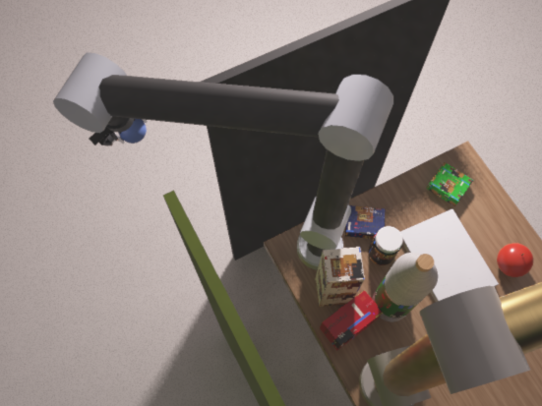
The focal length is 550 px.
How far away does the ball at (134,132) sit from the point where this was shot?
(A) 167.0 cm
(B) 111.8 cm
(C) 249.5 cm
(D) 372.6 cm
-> B
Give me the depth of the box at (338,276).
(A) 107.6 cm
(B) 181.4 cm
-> A
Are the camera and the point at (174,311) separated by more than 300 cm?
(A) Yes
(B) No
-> B
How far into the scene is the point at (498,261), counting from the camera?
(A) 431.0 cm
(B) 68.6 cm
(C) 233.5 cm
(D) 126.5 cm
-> D
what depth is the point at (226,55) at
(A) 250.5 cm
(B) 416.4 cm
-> A
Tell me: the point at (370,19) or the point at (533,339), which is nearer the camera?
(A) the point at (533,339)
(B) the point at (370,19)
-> A
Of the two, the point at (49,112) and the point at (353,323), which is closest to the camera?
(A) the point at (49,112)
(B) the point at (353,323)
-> B
